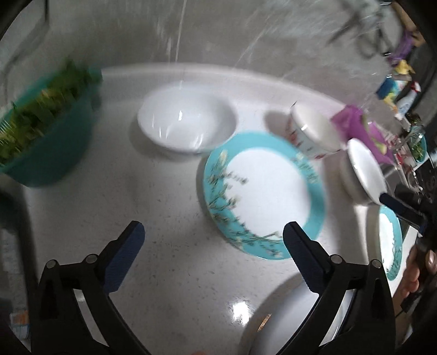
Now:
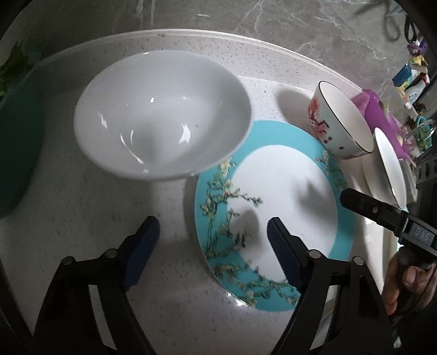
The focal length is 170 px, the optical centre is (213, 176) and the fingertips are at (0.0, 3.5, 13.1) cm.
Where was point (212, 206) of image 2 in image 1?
[214, 180]
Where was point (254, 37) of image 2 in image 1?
[249, 70]
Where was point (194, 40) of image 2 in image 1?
[205, 74]
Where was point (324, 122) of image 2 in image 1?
[295, 131]
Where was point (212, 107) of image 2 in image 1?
[216, 121]
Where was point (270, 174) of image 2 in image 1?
[254, 165]
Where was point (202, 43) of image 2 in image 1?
[211, 76]
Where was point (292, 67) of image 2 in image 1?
[278, 91]
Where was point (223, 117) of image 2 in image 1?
[222, 127]
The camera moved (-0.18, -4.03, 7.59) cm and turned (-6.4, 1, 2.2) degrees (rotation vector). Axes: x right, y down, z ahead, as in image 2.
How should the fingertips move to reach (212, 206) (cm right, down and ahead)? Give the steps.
Same point in image 1: (214, 180)
Lens distortion: small
Corrected for the turn = (214, 180) rotated by (6.4, -1, -2.2) degrees = (211, 161)
Disparity in y = 161 - 206 = -45 px
Pixels from centre = 161 - 176 = -15 px
Depth = (focal length · move down - pixels from centre · move ahead) / disparity = (170 · (-4.03) - (-15) · 7.59) / (-45) = (-685.1 - (-113.85)) / (-45) = -571.25 / (-45) = 12.7 cm
Right of the camera = (x - centre x) · depth / focal length = (212 - 213) · 12.7 / 170 = -0.1 cm
Down from the camera = (y - centre y) · depth / focal length = (206 - 176) · 12.7 / 170 = 2.2 cm
Offset = (right, down, depth) - fingertips = (-0.1, 2.2, 12.7) - (0.0, 3.5, 13.1) = (-0.1, -1.3, -0.4) cm
Between the fingers? maybe
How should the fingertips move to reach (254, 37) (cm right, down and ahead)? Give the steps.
Same point in image 1: (249, 70)
Lens distortion: too large to triangulate
Depth ≈ 15.2 cm
Right of the camera ≈ 5.0 cm
Down from the camera ≈ -17.3 cm
Offset = (right, down, depth) - fingertips = (5.0, -17.3, 15.2) - (0.0, 3.5, 13.1) = (5.0, -20.8, 2.1) cm
Between the fingers? no
